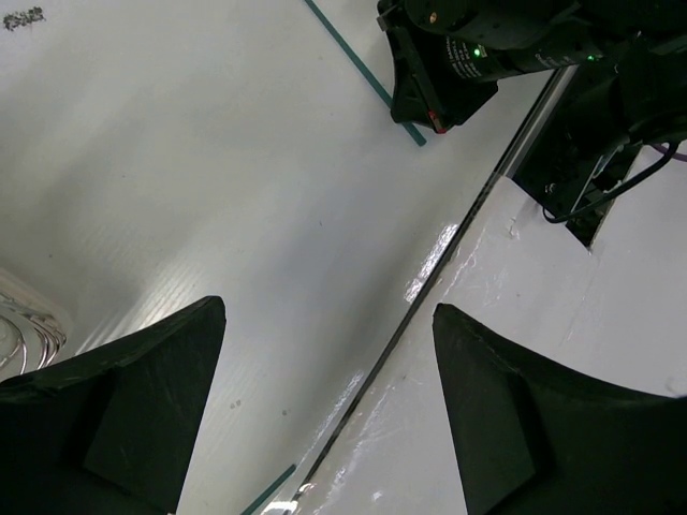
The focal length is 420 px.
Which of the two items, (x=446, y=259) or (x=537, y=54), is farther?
(x=446, y=259)

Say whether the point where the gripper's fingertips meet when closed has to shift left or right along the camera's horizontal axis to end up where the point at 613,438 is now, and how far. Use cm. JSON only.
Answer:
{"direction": "right", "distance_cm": 3.9}

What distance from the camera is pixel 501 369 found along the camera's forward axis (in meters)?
0.085

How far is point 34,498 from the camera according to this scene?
0.213ft

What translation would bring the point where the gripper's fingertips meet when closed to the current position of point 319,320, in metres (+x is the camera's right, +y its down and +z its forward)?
(-0.015, 0.034, 0.212)

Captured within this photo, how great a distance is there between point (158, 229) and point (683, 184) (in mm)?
562

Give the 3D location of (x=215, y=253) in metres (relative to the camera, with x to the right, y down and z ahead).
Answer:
(-0.104, -0.006, 0.343)

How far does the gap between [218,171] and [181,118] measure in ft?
0.169

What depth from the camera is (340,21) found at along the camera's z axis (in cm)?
38.6

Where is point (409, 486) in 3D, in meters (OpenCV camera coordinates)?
(0.058, 0.198, 0.367)

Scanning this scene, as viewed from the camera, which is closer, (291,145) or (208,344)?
(208,344)

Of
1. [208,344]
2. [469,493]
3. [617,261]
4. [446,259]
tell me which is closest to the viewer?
[469,493]

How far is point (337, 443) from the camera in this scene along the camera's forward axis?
0.356 m

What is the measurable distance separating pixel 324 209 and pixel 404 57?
0.136 meters

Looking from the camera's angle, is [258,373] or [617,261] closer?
[258,373]

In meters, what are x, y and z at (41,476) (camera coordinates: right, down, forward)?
(-0.047, 0.033, 0.064)

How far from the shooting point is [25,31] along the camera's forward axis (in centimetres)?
31.7

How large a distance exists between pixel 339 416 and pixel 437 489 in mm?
114

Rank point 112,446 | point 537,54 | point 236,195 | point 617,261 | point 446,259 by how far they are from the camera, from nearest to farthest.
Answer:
point 112,446 < point 537,54 < point 236,195 < point 446,259 < point 617,261

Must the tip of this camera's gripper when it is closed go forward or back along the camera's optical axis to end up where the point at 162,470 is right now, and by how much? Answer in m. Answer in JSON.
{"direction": "back", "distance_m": 0.048}

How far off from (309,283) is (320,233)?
1.76 inches

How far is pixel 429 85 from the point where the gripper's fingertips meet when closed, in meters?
0.205

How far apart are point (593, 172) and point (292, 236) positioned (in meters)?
0.324

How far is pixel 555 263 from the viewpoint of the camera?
0.424m

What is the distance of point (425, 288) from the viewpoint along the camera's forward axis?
1.278 ft

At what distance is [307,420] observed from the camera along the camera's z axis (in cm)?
35.3

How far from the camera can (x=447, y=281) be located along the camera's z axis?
0.392 m
